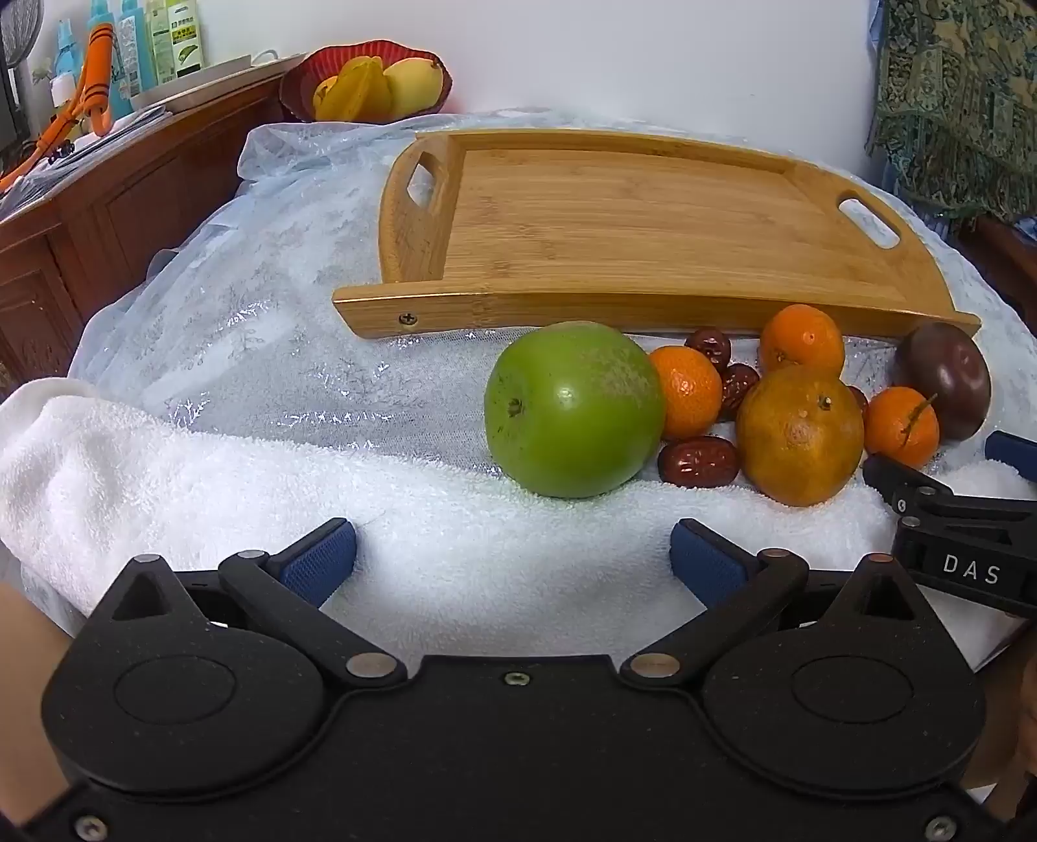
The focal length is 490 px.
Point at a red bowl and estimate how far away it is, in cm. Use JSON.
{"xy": [325, 63], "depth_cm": 48.4}
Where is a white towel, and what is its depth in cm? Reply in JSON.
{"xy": [466, 562], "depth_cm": 14.0}
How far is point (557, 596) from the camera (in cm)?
13.5
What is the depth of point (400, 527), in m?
0.147
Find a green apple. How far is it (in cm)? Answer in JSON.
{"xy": [574, 405], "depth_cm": 13.3}
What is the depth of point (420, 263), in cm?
22.1
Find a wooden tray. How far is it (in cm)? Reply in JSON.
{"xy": [538, 226], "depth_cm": 26.9}
